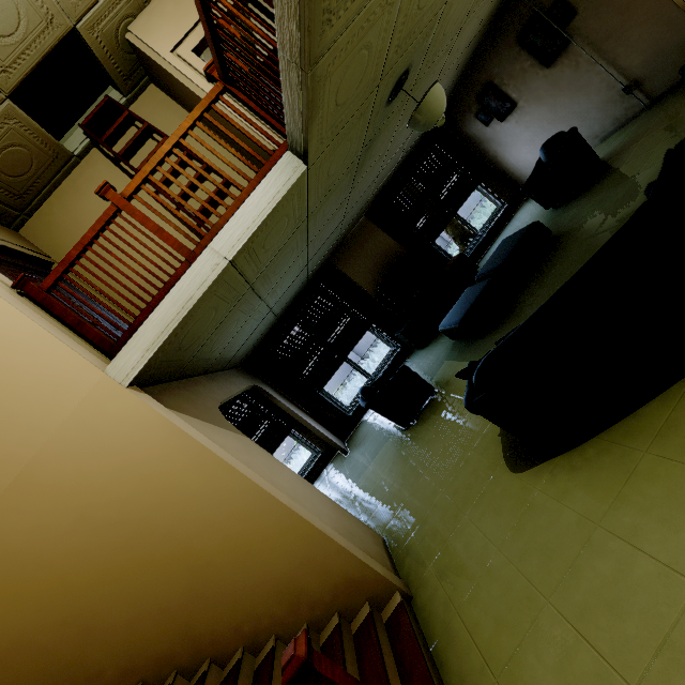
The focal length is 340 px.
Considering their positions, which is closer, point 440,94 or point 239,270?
point 239,270

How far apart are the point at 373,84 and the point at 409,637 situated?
4.17 metres

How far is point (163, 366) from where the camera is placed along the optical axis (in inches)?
118

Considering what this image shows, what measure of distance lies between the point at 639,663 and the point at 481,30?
7.31m

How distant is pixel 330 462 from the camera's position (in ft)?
24.8

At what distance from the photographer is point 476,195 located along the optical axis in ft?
48.8

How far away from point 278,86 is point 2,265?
3.28m

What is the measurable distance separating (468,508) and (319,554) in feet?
4.23

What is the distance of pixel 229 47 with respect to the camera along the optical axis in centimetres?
254

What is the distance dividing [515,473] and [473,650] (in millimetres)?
1190

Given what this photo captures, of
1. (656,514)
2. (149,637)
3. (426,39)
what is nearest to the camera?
(656,514)

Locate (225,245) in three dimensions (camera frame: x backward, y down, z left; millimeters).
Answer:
(-2695, -762, 922)

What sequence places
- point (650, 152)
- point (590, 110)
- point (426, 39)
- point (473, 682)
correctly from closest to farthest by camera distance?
1. point (473, 682)
2. point (426, 39)
3. point (650, 152)
4. point (590, 110)

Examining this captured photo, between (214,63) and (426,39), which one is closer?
(214,63)

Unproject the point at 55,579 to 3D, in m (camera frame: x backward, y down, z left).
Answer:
(-2.49, 1.73, 2.09)

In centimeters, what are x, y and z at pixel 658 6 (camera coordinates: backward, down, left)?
(-441, -432, -407)

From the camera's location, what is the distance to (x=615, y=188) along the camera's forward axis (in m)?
4.50

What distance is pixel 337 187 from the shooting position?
4.12 m

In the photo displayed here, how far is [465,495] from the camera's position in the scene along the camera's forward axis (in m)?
3.05

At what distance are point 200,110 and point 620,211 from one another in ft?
15.2

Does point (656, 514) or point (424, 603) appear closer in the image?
point (656, 514)

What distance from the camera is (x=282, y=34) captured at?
68.5 inches

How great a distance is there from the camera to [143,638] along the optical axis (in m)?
2.54
